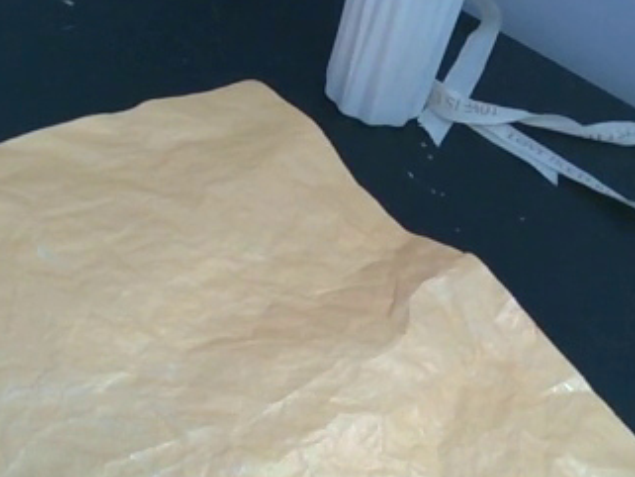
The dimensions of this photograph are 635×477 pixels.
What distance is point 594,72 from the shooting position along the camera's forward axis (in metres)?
0.768

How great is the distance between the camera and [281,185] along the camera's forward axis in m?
0.521

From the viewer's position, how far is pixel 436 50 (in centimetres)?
56.5

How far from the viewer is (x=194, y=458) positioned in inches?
14.70

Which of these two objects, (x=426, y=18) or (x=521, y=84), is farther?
(x=521, y=84)

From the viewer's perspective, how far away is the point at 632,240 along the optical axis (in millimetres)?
569

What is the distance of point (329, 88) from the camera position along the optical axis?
1.982ft

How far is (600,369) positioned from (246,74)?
0.340 m

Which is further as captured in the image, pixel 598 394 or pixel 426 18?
pixel 426 18

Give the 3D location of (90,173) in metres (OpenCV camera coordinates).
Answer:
(-0.144, -0.041, 0.496)

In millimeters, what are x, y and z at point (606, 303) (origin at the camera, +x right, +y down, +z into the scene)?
(194, 44, 516)

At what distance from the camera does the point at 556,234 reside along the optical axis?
1.822 feet

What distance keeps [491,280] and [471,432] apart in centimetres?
9.8

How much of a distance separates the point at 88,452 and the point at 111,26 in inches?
14.68

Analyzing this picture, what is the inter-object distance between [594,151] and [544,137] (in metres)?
0.043

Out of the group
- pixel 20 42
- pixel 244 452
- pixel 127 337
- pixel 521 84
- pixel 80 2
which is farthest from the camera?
pixel 521 84

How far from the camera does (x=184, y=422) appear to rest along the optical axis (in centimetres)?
38.6

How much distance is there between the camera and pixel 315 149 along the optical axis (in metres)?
0.551

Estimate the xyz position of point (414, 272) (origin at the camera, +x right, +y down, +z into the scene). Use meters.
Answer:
(0.059, 0.021, 0.474)

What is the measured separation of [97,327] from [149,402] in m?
0.054

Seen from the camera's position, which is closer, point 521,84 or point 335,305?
point 335,305

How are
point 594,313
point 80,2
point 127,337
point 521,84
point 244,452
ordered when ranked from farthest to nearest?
point 521,84 > point 80,2 > point 594,313 > point 127,337 > point 244,452

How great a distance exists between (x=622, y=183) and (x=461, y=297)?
23.7 cm
